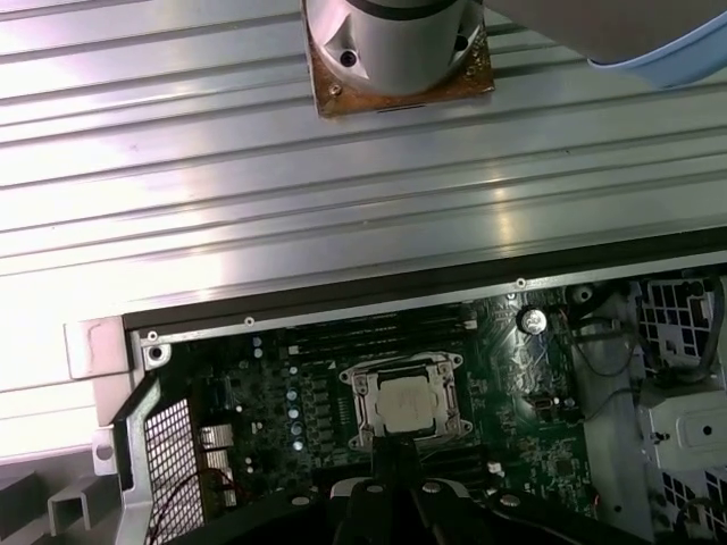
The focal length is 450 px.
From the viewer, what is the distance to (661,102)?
0.403m

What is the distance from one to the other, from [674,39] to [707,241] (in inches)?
3.88

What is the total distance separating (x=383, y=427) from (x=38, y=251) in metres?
0.349

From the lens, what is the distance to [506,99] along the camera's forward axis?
0.405 m

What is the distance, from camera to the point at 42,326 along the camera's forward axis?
0.406 metres

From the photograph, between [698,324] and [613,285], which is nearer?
[698,324]

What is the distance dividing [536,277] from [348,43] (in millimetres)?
253

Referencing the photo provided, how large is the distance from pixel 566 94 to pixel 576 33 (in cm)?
21.0

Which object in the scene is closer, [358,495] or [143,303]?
[358,495]

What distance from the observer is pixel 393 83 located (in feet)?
1.230

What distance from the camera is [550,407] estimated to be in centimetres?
37.1

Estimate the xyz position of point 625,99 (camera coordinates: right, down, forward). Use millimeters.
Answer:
(239, -163, 404)

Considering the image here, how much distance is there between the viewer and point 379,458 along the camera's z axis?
0.458 feet

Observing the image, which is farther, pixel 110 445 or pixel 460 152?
pixel 460 152

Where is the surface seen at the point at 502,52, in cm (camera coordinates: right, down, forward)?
(12.8, -20.6, 40.6)

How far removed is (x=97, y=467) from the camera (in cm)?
23.9

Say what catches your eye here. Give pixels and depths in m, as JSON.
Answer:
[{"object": "cpu cover", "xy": [366, 397], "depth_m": 0.367}]

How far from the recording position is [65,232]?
408 millimetres
